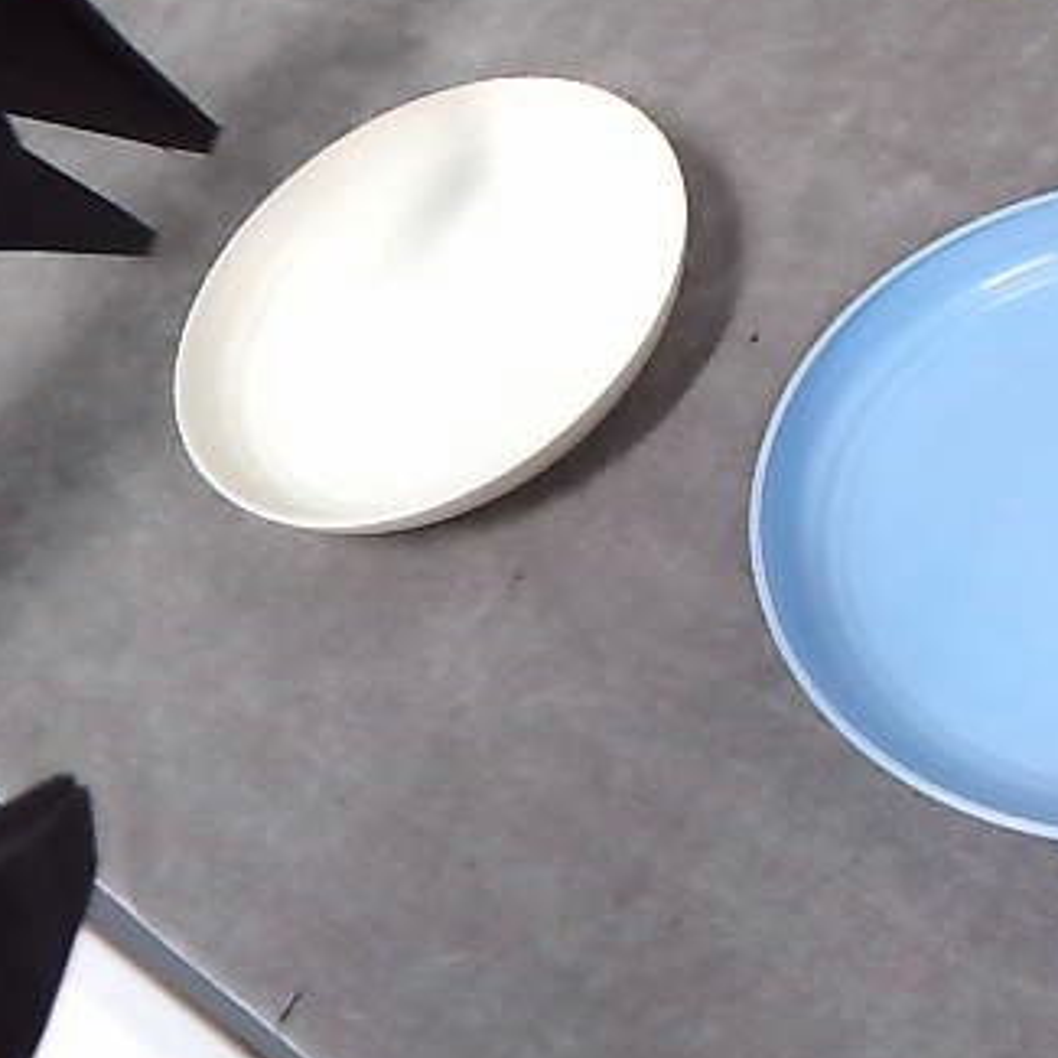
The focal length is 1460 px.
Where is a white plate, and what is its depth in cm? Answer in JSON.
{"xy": [444, 301], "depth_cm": 54.0}
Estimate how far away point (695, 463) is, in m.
0.461
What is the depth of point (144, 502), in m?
0.548
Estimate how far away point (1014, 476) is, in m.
0.409
